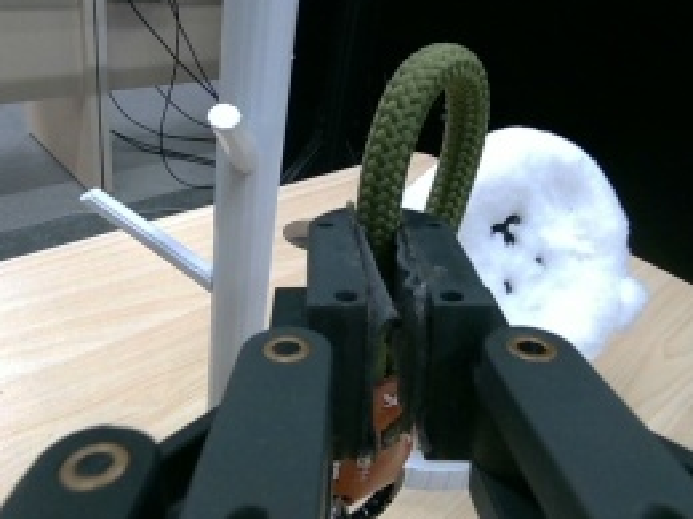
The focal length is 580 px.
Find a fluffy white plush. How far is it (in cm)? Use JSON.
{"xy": [545, 227], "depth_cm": 30.2}
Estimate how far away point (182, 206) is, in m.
1.753
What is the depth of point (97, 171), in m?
1.706
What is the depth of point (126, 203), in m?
1.719
